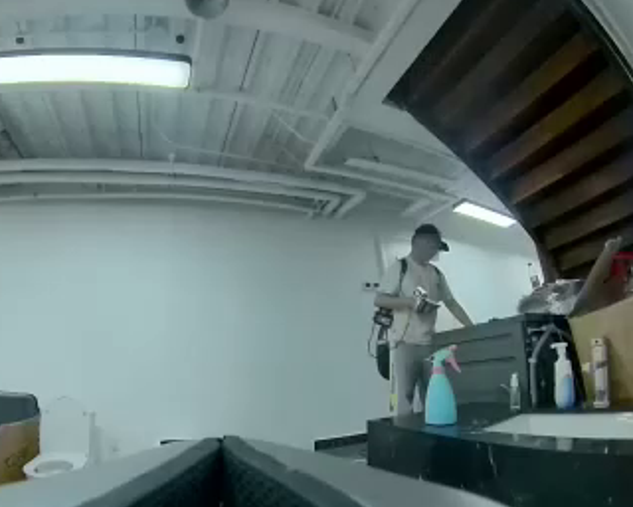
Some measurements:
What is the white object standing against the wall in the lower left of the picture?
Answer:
A toilet
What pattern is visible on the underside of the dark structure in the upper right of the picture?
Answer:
It has a pattern of parallel brown and dark stripes.
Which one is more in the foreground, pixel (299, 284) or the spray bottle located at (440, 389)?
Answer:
the spray bottle located at (440, 389)
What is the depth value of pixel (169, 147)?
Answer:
7 ft
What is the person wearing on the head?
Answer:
A dark cap
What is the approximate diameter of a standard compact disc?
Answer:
A standard compact disc is approximately 12 centimetres in diameter.
